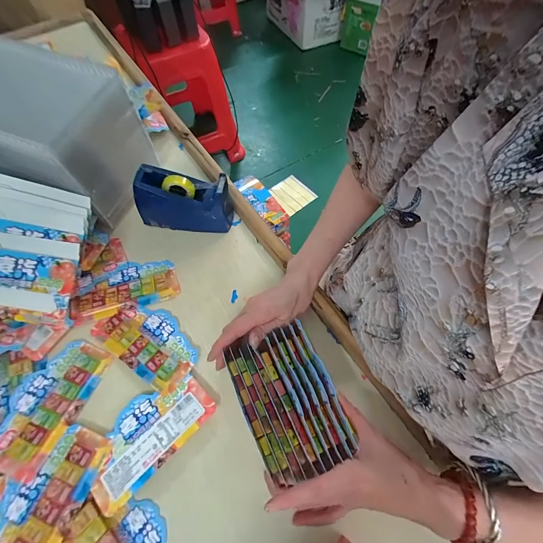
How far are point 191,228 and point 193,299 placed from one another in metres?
0.119

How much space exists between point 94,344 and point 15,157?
25.4cm

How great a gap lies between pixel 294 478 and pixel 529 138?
32.0 cm

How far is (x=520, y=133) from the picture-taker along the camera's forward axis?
0.440 ft

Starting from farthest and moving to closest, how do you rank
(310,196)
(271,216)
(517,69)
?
(310,196) → (271,216) → (517,69)

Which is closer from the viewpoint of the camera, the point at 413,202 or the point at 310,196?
the point at 413,202

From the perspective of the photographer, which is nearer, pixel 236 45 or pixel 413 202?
pixel 413 202

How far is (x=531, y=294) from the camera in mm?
136

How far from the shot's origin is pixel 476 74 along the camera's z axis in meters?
0.160

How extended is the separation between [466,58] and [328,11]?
6.511 feet

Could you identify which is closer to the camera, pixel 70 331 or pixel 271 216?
pixel 70 331

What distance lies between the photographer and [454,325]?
193 mm

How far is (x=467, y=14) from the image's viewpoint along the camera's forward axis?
0.497 feet

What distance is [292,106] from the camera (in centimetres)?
162.2

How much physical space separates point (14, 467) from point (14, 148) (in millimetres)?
355

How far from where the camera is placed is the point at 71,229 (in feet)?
1.269

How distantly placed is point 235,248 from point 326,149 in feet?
3.708

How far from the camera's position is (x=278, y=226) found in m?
0.841

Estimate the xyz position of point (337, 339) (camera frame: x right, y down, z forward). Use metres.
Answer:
(0.089, 0.091, 0.395)

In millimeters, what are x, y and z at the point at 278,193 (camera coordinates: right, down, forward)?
(32, -340, 1286)

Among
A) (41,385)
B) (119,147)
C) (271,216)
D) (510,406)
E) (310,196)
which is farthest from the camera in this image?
(310,196)

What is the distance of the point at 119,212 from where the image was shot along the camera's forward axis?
1.522ft

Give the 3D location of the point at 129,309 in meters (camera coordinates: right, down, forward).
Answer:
(-0.198, 0.053, 0.412)
